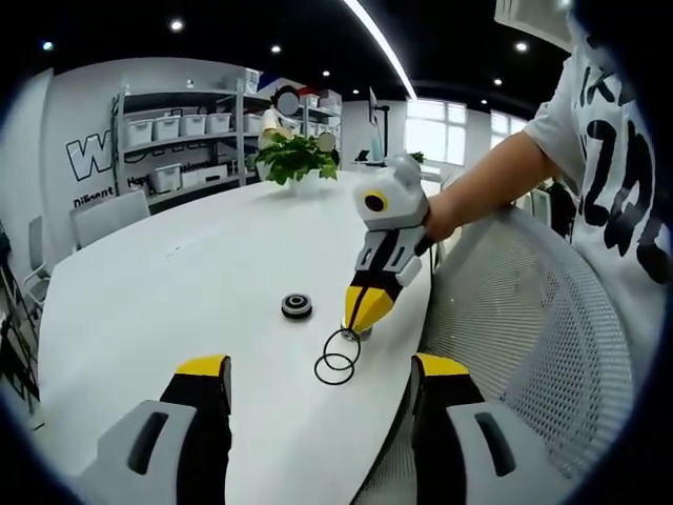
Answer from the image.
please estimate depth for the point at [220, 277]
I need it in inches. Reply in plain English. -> The camera sees the point at [220, 277] at a depth of 15.3 in.
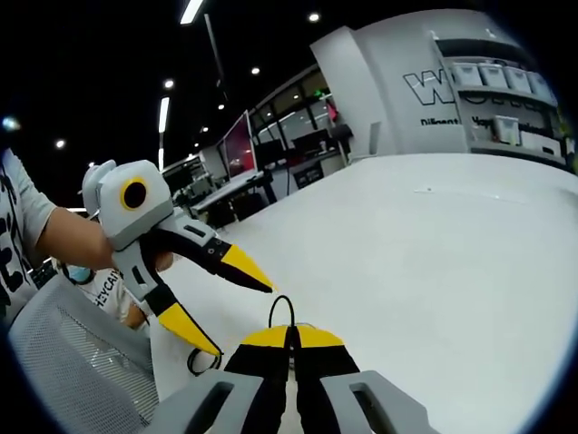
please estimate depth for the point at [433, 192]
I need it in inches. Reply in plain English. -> The camera sees the point at [433, 192] at a depth of 13.1 in.
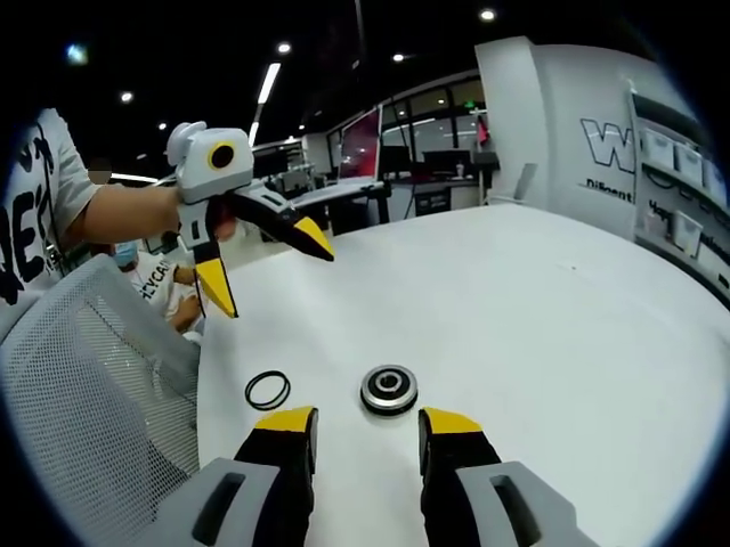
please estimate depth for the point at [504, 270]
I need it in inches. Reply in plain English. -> The camera sees the point at [504, 270] at a depth of 13.7 in.
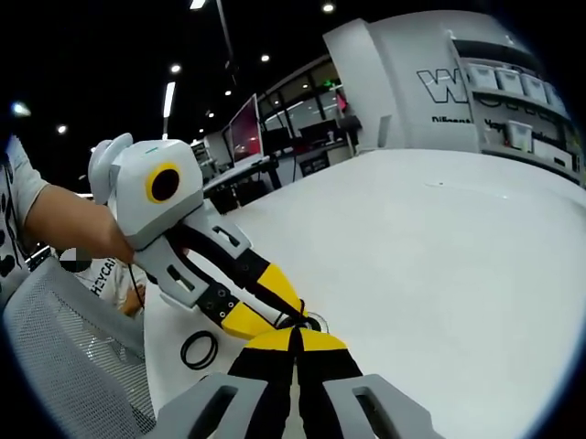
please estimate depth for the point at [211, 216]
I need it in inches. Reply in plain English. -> The camera sees the point at [211, 216] at a depth of 6.2 in.
